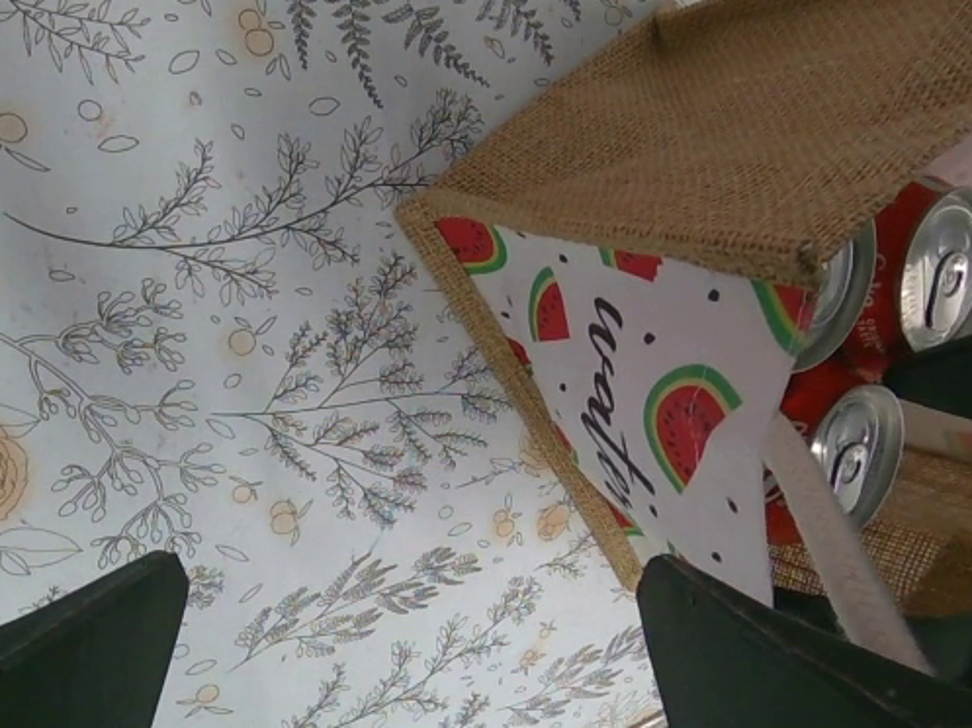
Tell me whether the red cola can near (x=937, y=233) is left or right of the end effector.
Hmm, right.
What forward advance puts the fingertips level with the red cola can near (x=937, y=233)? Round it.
Something like 5in.
